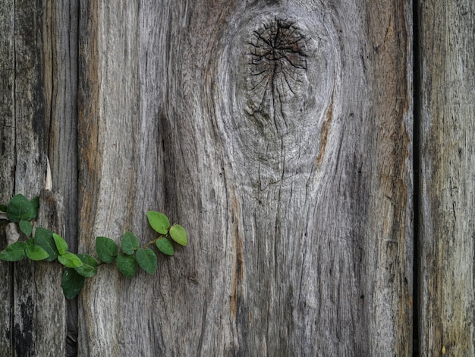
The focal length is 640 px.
Operator: So how far is the wood knot at pixel column 276, row 69 from the green leaf at pixel column 46, row 242, in m? Number only.
Robot: 0.211
Operator: Estimate the camera's range to the wood knot. Use m. Number only.
Robot: 0.470
Operator: The green leaf at pixel column 46, row 242 is how far from the camera, in m? Number only.
Robot: 0.465
Operator: Quick one: depth of the spot at column 261, row 105, in m? Number only.
Robot: 0.473
Operator: Distance of the spot at column 379, row 159 from the lens, in m? Number only.
Robot: 0.483
Operator: Calculate the distance from the spot at column 261, row 105 to the spot at column 180, row 298. Use m. Number only.
Robot: 0.158
Operator: Tell me how far it is between the spot at column 379, row 159 and the spot at column 159, row 119. Use m. Number only.
Robot: 0.169
